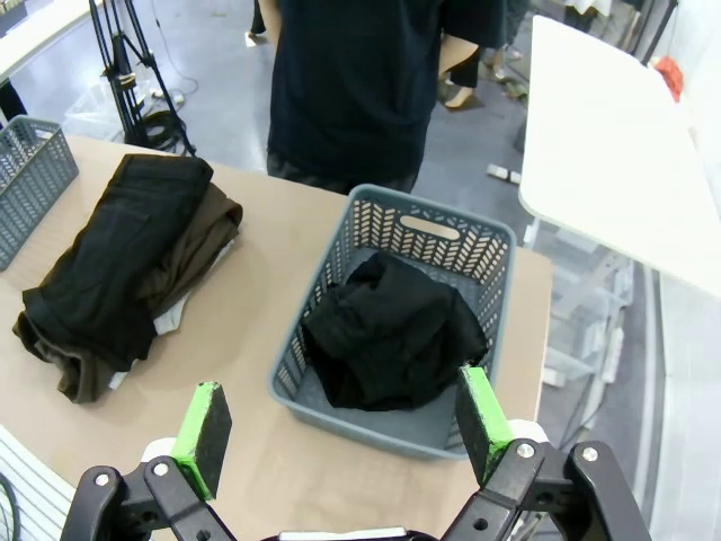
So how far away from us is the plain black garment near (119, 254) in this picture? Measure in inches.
Looks like 18.8 inches.
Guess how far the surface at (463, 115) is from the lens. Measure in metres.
Around 2.268 metres.
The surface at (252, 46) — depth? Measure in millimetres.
2608 millimetres, roughly.
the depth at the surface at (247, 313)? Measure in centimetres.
Roughly 56.6 centimetres.
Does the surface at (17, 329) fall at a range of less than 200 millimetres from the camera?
no
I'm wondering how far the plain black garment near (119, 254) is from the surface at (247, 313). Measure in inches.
It's about 7.8 inches.
